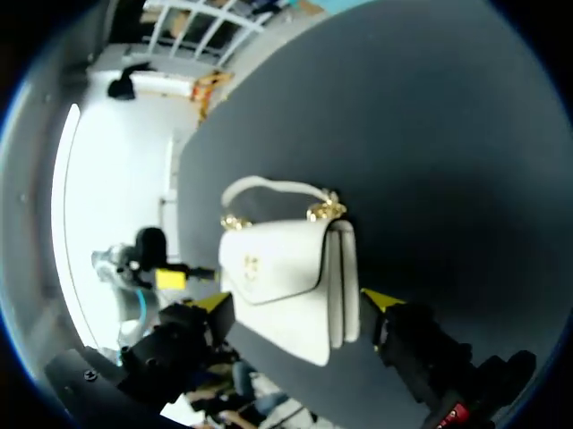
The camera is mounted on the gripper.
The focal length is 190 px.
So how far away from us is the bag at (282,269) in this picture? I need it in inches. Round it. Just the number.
7
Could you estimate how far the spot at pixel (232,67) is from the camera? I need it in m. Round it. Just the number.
2.15
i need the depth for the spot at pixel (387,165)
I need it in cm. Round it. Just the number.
15
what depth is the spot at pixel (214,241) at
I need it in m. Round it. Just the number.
0.43
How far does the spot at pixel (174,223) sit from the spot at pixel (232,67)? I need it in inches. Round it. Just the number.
100
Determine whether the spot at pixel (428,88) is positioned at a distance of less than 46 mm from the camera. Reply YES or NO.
NO
